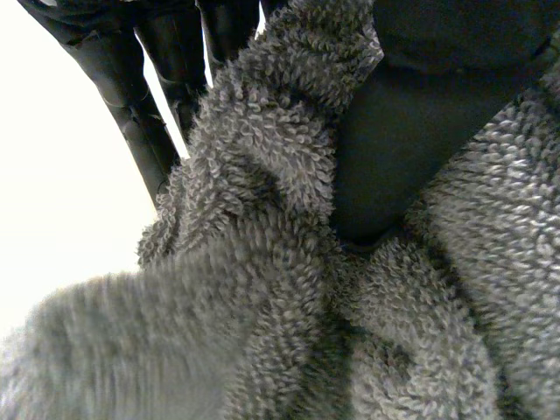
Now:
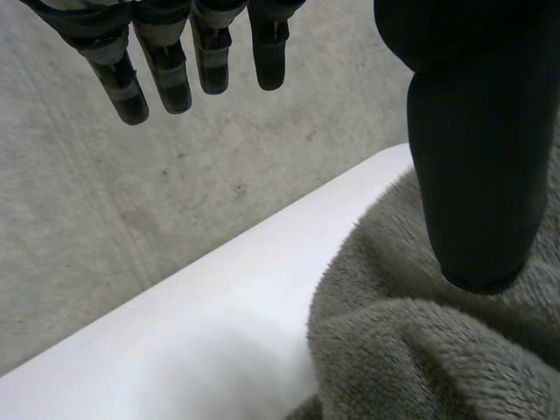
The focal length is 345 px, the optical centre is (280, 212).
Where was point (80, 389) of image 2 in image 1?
out of view
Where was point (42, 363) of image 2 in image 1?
out of view
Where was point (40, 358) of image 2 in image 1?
out of view
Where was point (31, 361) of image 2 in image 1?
out of view
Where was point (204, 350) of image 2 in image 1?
out of view
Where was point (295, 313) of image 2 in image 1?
out of view
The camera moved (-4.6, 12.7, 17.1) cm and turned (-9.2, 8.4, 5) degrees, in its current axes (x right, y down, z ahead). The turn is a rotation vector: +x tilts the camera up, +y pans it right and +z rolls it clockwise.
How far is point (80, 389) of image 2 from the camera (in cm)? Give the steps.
In image 1: out of view, so can't triangulate
Depth ~ 35.5 cm
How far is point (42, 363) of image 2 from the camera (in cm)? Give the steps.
In image 1: out of view, so can't triangulate
Depth ~ 42.6 cm
